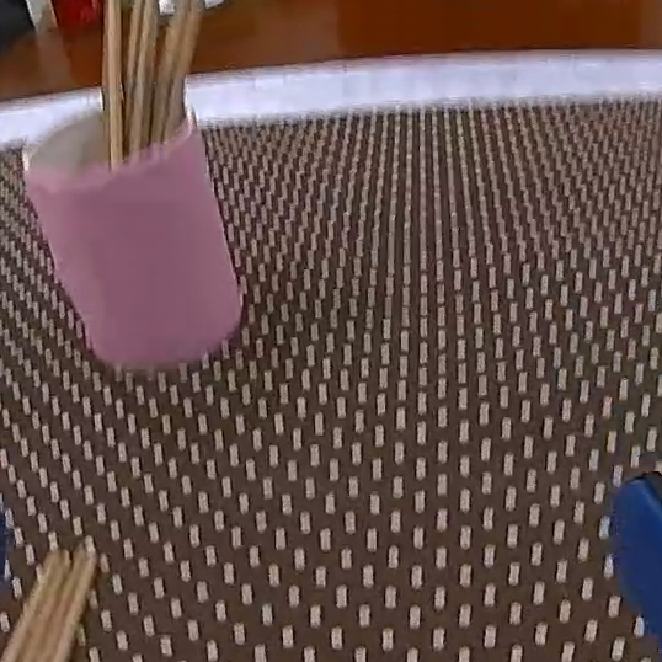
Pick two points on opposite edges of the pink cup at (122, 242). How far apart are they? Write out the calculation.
Real size ≈ 7.8 cm
Opposite edges: (53, 260), (219, 217)
Size in the image = sqrt((219 - 53)^2 + (260 - 217)^2) = 171 px
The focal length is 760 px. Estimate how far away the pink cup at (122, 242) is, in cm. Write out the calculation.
Distance from the camera = focal length * real size / size in the image = 760 * 7.8 / 171 = 34.7 cm
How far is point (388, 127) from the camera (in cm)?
51.9
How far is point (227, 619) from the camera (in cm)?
25.0
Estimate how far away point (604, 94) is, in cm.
51.1
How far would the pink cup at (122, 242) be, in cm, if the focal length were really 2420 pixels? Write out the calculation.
Distance from the camera = focal length * real size / size in the image = 2420 * 7.8 / 171 = 110.4 cm
